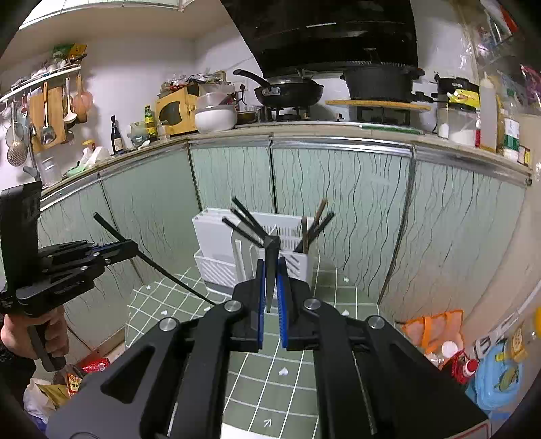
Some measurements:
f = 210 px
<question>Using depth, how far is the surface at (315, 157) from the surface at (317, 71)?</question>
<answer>approximately 72.6 cm</answer>
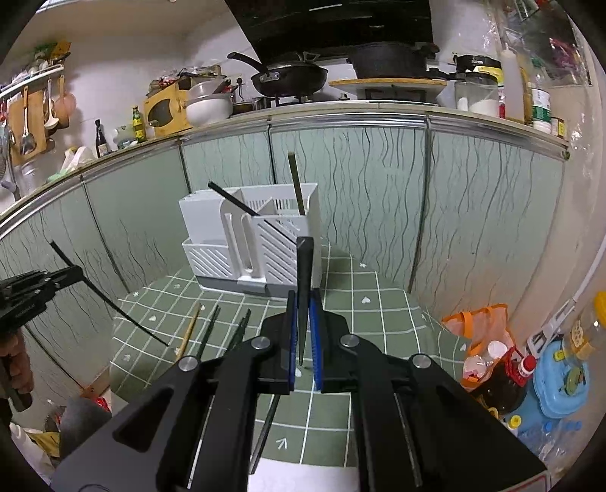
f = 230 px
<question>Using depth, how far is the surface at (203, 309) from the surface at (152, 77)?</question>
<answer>approximately 153.1 cm</answer>
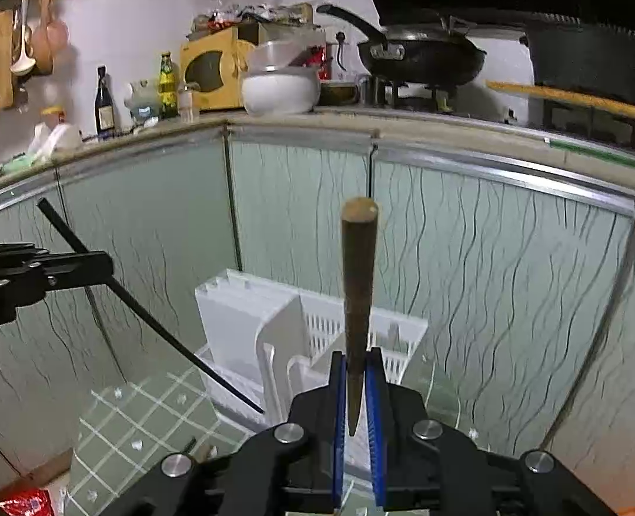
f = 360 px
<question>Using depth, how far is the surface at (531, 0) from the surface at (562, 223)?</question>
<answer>approximately 72.2 cm</answer>
